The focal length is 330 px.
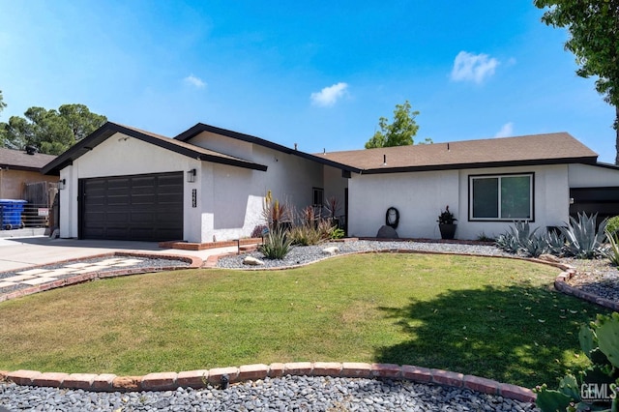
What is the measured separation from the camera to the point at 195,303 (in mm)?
4969

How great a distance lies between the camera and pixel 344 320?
13.9 ft

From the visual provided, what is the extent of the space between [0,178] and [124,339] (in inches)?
832

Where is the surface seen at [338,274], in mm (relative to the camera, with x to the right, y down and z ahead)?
(607, 1403, 6832)

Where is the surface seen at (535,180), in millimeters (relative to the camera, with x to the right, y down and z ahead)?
(7931, -900, 11664)

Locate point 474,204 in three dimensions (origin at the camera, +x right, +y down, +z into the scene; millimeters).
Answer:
(6222, -55, 12531)

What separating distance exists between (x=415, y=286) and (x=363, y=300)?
1310mm

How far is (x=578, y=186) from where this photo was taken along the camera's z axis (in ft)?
41.2

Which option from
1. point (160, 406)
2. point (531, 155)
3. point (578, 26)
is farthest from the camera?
point (531, 155)

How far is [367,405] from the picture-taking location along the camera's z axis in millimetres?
2570

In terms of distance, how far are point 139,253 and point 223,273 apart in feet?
12.4

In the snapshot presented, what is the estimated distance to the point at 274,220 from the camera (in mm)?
11594

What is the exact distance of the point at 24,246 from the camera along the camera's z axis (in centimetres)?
1172

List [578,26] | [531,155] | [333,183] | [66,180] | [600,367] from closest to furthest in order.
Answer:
[600,367]
[578,26]
[531,155]
[66,180]
[333,183]

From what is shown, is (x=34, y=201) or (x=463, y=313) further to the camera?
(x=34, y=201)

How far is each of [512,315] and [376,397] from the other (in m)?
2.73

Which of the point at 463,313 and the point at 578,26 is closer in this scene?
the point at 463,313

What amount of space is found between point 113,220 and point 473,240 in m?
13.8

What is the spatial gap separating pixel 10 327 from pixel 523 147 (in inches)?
620

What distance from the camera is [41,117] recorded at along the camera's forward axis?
35.9m

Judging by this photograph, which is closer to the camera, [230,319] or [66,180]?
[230,319]

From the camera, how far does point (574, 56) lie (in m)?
6.96

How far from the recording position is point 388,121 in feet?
105
